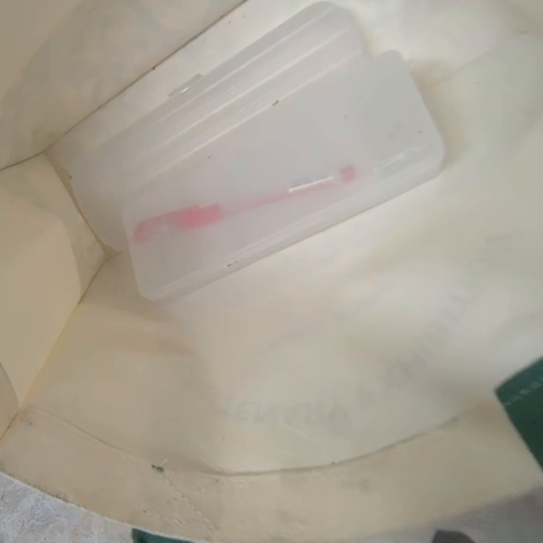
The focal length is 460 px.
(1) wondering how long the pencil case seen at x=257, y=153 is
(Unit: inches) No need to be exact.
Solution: 8 inches
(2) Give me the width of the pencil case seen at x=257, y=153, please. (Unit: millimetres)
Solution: 120 millimetres
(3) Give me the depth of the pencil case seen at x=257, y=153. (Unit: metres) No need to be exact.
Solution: 0.28 metres
